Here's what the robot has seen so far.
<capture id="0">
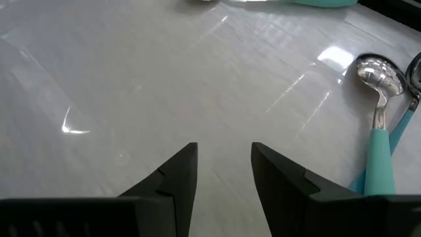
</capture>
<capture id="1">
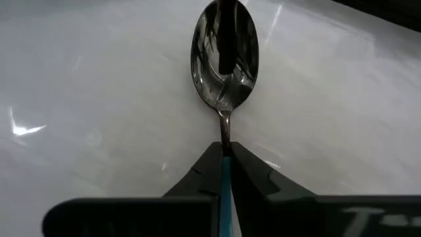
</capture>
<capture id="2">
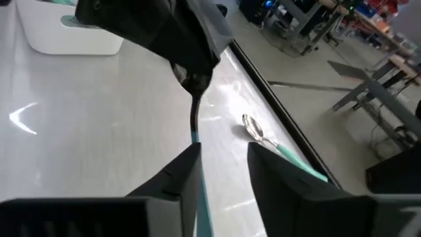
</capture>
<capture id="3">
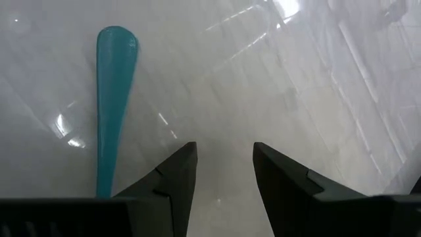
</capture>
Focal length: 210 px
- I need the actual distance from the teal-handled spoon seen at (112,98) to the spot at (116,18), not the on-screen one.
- Around 3.9 centimetres.
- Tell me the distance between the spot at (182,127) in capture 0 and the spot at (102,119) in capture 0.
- Around 6.8 centimetres.
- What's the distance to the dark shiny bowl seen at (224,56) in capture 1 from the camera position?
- Around 8.1 centimetres.
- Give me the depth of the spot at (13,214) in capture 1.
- Around 8.3 centimetres.
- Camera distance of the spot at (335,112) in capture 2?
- Around 275.5 centimetres.
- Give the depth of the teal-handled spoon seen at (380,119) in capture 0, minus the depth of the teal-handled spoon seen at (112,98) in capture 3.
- 6.9 centimetres.
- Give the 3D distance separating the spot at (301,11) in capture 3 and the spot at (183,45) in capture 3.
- Around 9.2 centimetres.
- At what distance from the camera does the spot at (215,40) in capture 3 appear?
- Around 12.2 centimetres.
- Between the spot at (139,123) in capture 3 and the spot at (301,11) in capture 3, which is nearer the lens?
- The spot at (139,123) in capture 3.
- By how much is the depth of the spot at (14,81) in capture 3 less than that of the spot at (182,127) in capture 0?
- 8.6 centimetres.
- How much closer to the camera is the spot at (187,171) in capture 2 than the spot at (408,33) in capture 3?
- 12.3 centimetres.
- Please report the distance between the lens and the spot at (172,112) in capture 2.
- Around 34.4 centimetres.
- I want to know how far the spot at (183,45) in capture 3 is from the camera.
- Around 11.5 centimetres.
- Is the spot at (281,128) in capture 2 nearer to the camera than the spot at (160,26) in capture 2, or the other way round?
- The spot at (160,26) in capture 2.
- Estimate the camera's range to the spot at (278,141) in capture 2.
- Around 41.6 centimetres.
